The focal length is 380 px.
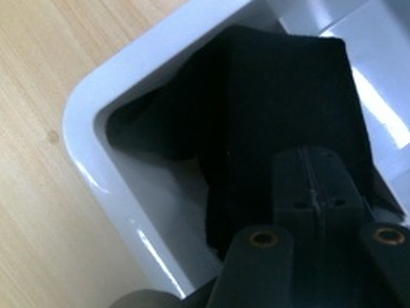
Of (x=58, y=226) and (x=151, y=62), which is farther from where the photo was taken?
(x=58, y=226)

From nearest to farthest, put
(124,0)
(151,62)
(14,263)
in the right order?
(151,62) → (124,0) → (14,263)

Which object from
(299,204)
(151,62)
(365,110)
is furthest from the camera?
(365,110)

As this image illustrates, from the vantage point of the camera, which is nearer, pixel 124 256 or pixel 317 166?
pixel 317 166

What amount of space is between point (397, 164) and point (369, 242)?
109mm

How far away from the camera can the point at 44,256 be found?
0.664ft

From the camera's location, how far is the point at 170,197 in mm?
118

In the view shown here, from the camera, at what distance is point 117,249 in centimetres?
19.3

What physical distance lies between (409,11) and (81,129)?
140mm

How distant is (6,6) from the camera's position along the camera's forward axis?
0.646 ft

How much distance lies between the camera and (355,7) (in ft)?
0.50

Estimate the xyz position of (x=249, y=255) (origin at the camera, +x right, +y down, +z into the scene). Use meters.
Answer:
(0.008, 0.018, 0.066)

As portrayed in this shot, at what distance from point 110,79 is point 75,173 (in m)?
0.11

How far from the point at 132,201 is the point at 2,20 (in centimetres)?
14.5

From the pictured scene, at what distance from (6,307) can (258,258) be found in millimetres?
190

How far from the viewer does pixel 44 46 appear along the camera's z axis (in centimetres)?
19.4

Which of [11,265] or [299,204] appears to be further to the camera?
[11,265]

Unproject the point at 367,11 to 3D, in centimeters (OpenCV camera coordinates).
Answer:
(7.1, -6.3, 15.6)

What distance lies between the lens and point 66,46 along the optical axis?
0.19 meters

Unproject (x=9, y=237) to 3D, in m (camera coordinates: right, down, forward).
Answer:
(-0.095, 0.042, 0.206)

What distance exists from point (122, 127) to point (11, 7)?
0.13 metres

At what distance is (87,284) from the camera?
0.649 ft

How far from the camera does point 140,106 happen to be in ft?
0.31
